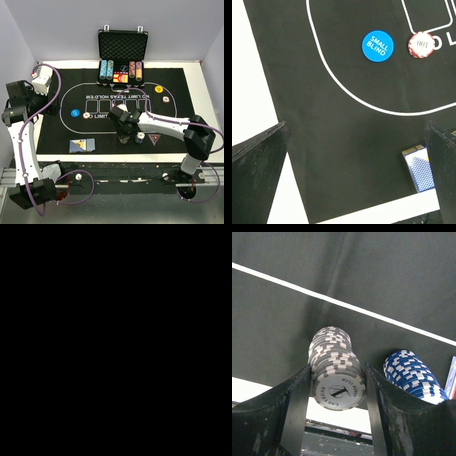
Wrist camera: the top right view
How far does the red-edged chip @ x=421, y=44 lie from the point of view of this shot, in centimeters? The depth is 38.1 cm.
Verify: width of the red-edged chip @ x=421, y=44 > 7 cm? no
